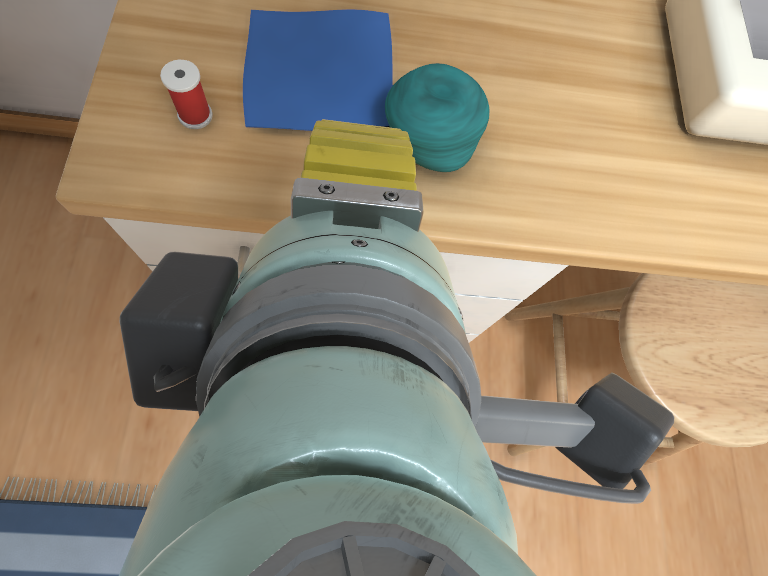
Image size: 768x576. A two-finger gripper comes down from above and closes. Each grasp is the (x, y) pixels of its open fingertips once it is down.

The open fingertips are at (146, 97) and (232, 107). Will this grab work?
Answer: Yes

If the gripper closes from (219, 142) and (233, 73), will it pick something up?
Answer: No

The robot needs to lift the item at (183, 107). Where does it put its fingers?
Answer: [[158, 110], [221, 94]]

